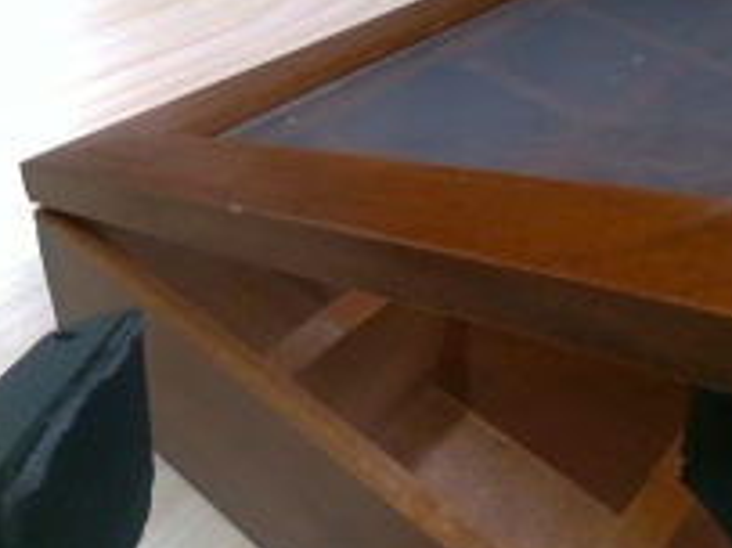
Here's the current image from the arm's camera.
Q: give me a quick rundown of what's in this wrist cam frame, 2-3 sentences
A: A brown wooden box with a clear window in its top sits on a pale, wood-grained surface. Its lid is slightly raised, showing empty-looking divided compartments inside. Dark gripper fingers poke in at the lower left and right edges.
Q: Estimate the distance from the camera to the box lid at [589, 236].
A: 0.087 m.
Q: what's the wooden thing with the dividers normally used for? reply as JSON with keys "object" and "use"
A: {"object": "wooden compartment box", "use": "storing and sorting small items"}
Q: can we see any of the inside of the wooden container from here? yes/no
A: Yes, through the gap at the front.
